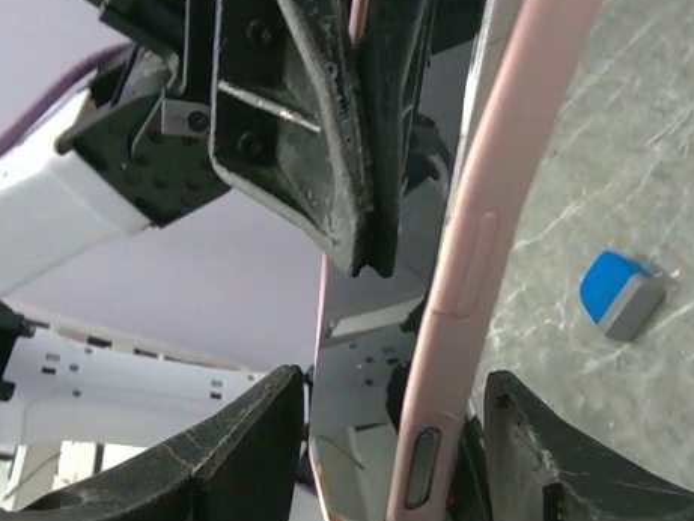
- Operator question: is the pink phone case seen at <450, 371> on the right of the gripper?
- yes
